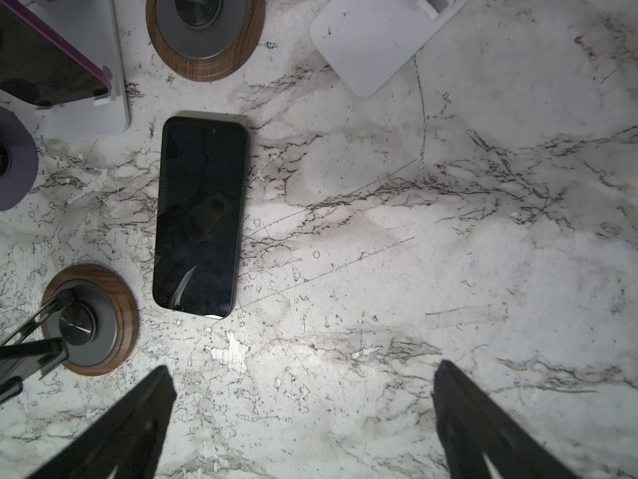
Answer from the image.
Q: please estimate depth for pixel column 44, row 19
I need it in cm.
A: 19.3 centimeters
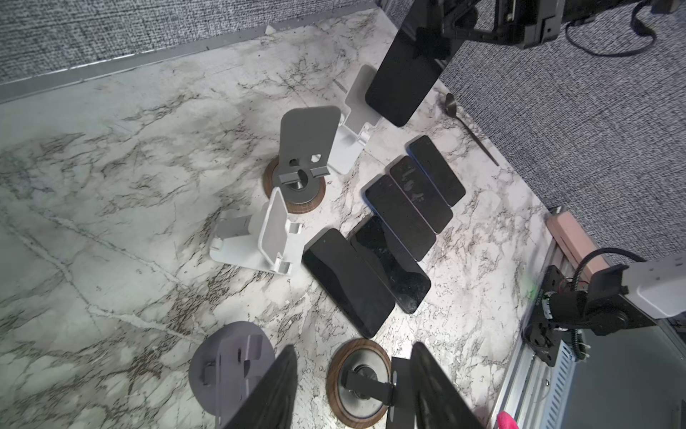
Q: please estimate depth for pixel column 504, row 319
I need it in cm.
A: 44.3 centimeters
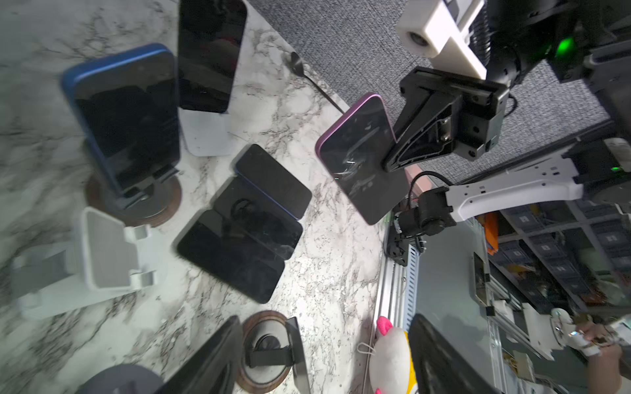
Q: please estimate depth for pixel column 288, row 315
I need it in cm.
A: 34.9 centimeters
